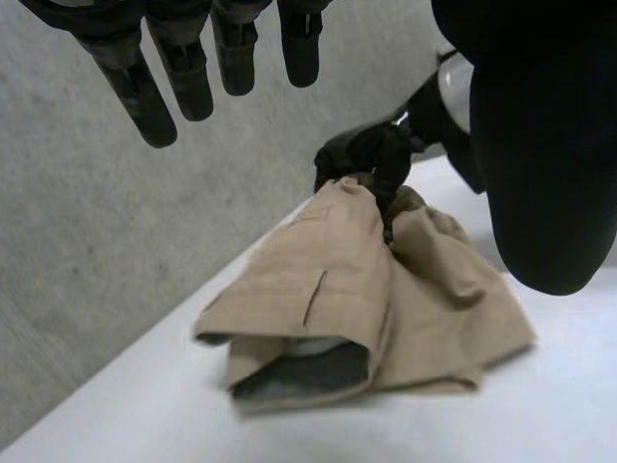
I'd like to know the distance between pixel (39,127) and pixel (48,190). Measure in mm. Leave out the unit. 97
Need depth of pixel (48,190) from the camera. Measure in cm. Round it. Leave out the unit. 60
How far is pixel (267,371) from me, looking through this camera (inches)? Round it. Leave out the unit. 15
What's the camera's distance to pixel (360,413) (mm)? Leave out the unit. 285
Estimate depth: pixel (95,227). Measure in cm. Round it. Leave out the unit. 64
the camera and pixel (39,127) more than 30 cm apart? yep
